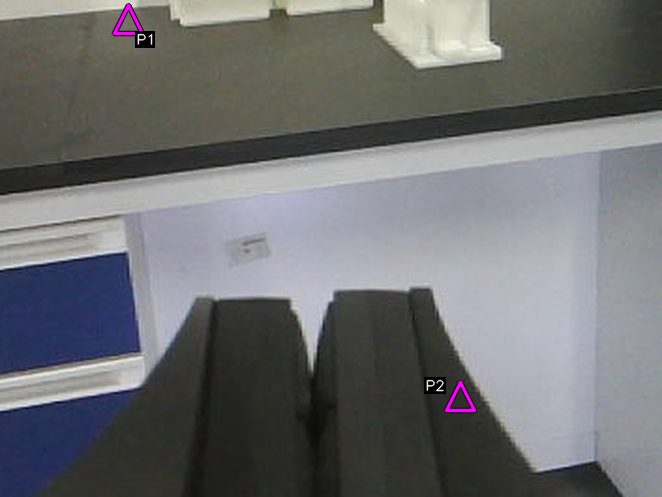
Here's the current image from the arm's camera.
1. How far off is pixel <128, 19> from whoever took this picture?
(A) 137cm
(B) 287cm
A
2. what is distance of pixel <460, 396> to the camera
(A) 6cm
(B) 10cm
B
